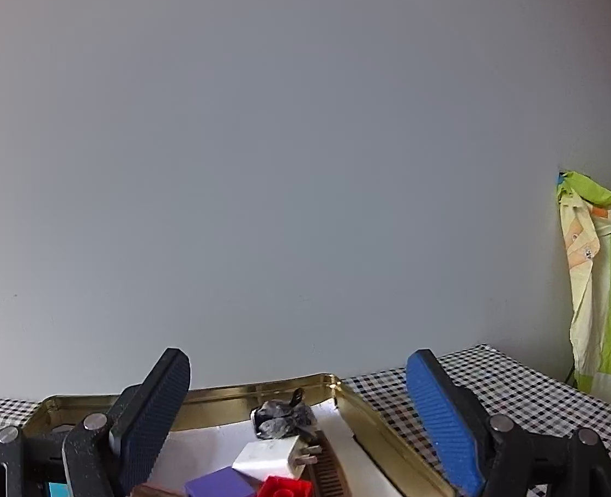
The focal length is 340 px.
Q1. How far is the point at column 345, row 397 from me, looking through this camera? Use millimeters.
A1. 282

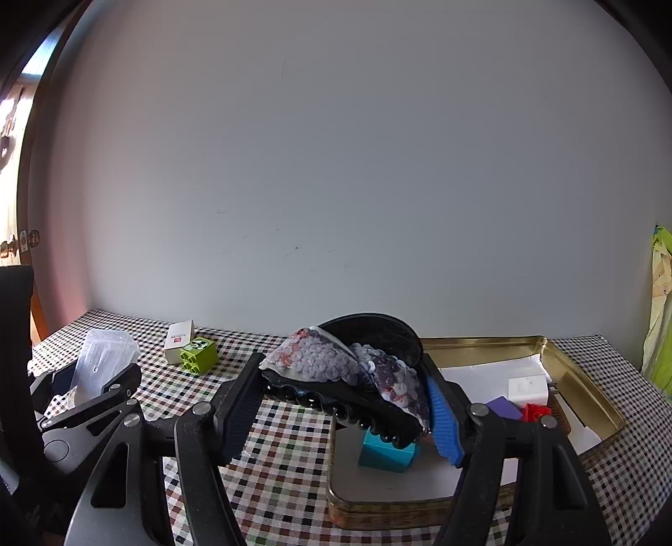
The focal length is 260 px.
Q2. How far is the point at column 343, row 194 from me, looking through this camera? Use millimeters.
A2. 314

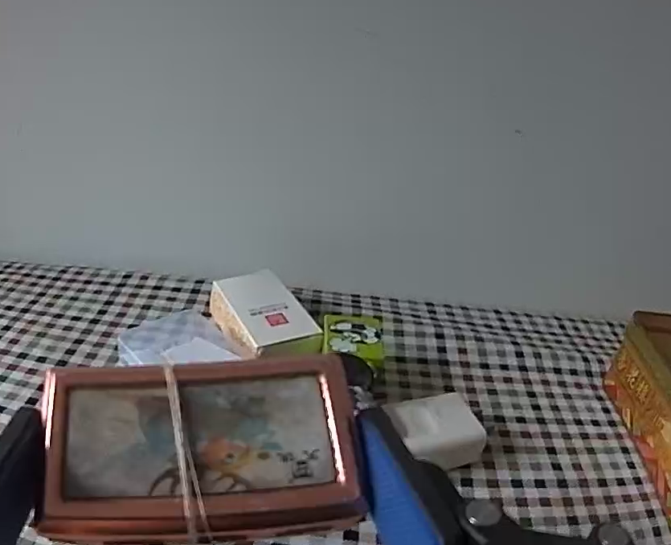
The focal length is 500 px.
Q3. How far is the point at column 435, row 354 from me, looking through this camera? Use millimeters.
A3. 312

